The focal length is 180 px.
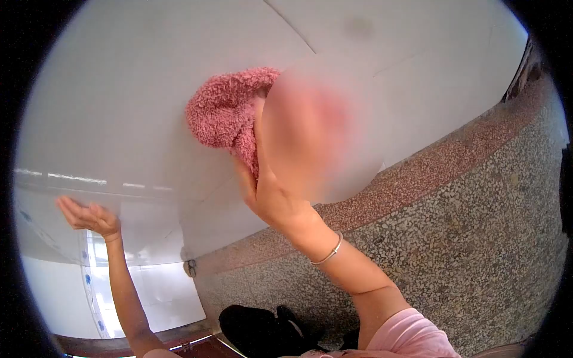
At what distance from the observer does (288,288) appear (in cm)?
72.7

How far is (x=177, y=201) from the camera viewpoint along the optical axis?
1233 millimetres

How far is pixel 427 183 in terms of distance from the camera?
0.475 m

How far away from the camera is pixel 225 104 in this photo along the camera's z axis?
0.403 feet

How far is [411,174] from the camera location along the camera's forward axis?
20.05 inches

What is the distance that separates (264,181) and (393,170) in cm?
51.7

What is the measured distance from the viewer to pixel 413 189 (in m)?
0.503

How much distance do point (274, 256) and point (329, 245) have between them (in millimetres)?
601

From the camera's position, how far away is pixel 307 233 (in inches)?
8.60

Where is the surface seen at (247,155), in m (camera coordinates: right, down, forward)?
(-0.041, -0.031, 0.159)

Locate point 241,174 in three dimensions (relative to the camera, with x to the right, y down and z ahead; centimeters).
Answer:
(-5.3, -1.5, 17.9)

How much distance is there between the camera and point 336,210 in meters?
0.647

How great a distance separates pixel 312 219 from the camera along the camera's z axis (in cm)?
22.7

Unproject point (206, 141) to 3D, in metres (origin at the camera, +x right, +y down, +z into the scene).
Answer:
(-0.072, -0.040, 0.136)

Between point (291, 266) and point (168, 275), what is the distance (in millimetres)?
1184
